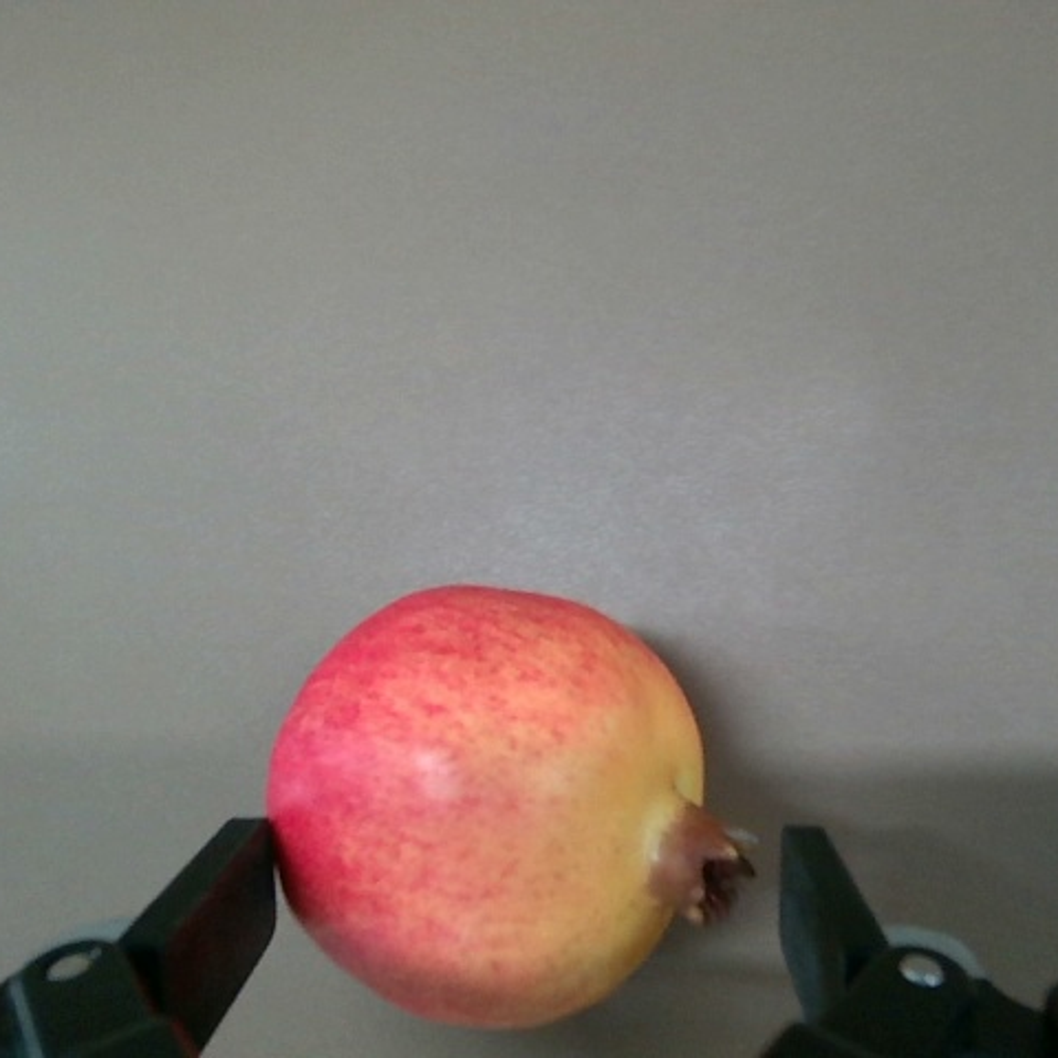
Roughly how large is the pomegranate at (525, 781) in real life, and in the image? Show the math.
Physical size ~ 7.4 cm
Edges: (306, 927), (675, 682)
Apparent size = sqrt((675 - 306)**2 + (927 - 682)**2) = 443 px
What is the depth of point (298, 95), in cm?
24.1
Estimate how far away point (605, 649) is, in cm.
14.7
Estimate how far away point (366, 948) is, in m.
0.134
